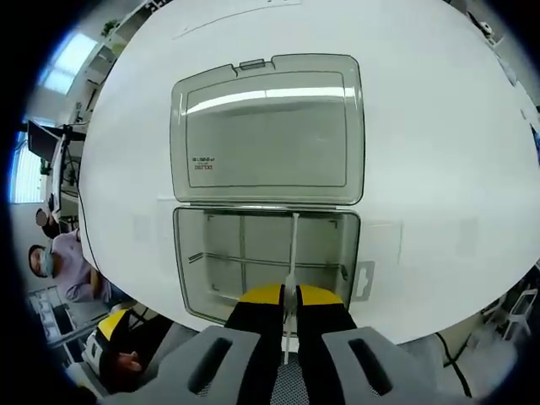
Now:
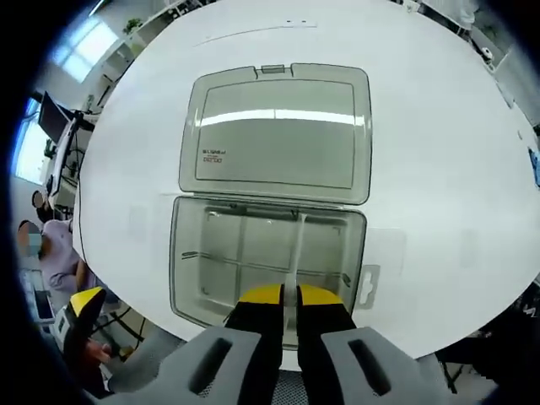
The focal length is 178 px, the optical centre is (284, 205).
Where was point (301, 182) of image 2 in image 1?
[293, 183]
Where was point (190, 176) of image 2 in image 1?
[184, 185]
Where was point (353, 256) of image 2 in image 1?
[349, 252]
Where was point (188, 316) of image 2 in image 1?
[201, 314]
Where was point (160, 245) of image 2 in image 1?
[167, 248]
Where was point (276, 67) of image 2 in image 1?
[255, 62]
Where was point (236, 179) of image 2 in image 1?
[229, 184]
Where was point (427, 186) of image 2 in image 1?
[426, 173]
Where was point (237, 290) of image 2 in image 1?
[244, 285]
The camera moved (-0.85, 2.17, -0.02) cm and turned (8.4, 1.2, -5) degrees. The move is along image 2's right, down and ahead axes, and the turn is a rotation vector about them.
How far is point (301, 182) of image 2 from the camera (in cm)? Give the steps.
Same point in image 1: (293, 183)
Lens distortion: small
Without the rotation = (293, 183) rotated by (-8.4, -1.2, 5) degrees = (290, 210)
Shift in y = 210 - 182 = 28 px
Pixels from centre = 210 - 205 = 5 px
Depth = (focal length * move down - pixels from centre * move ahead) / shift = (178 * 2.17 - 5 * (-0.02)) / 28 = (386.26 - (-0.1)) / 28 = 386.36 / 28 = 13.8 cm
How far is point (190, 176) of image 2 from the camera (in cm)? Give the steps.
Same point in image 1: (184, 185)
Lens distortion: too large to triangulate
Depth ≈ 14.8 cm
